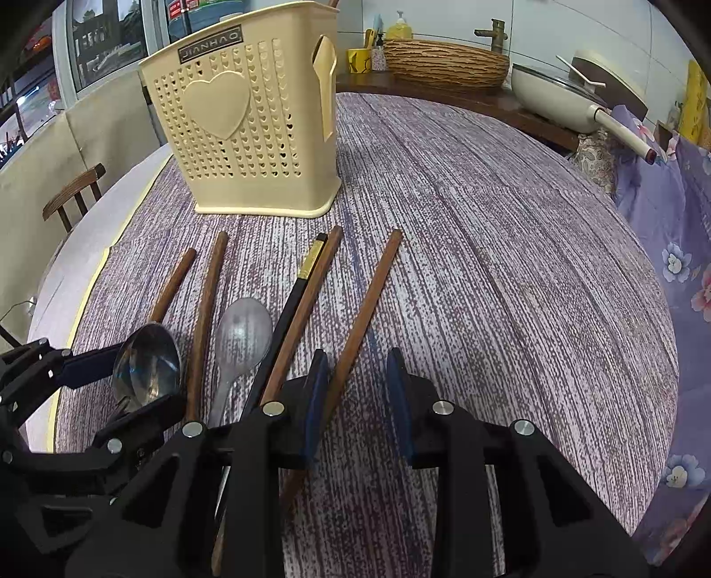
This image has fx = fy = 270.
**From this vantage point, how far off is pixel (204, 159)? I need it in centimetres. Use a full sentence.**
Along the camera's viewing axis, pixel (204, 159) is 17.3 centimetres out.

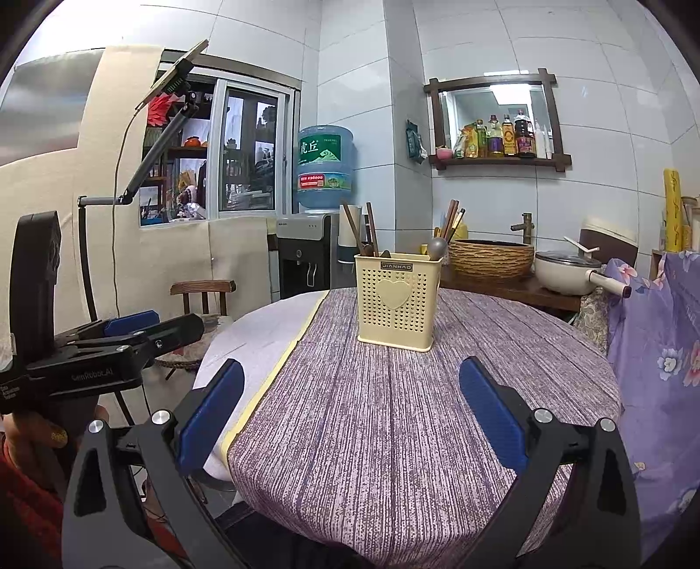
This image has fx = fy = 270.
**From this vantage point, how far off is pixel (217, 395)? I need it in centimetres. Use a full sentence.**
Along the camera's viewing axis, pixel (217, 395) is 8.4 centimetres out.

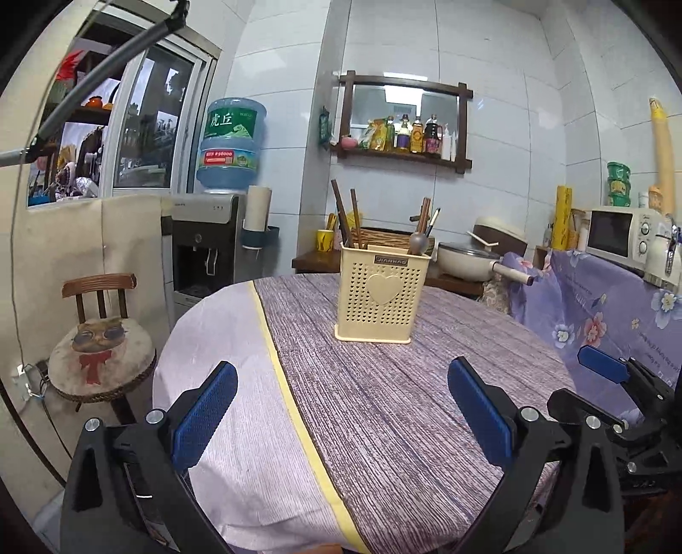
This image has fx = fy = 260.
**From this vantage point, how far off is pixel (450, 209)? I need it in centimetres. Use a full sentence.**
Along the camera's viewing axis, pixel (450, 209) is 130.9 centimetres out.

